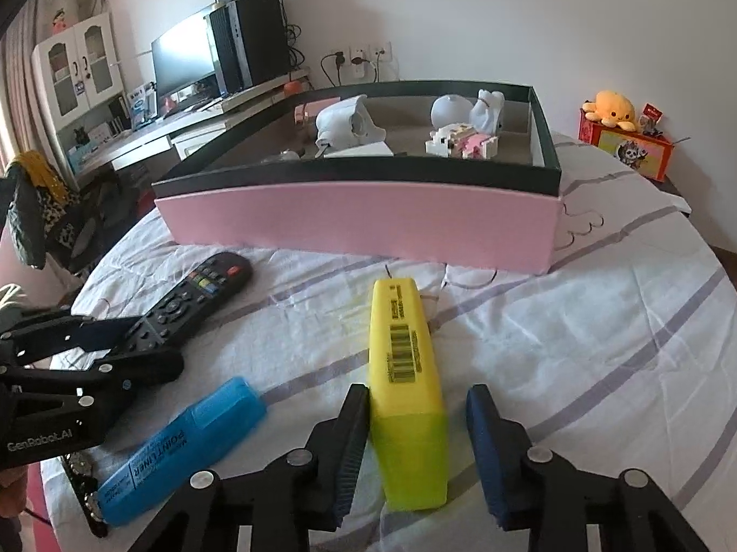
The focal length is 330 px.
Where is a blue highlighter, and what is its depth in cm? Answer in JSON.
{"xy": [217, 422], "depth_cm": 10.7}
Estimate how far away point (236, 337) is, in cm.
15.1
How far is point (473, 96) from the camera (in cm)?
29.3
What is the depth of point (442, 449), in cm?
9.2
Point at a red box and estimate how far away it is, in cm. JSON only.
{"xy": [646, 154], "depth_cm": 84.4}
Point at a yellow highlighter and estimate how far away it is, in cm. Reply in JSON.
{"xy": [409, 417], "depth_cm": 9.4}
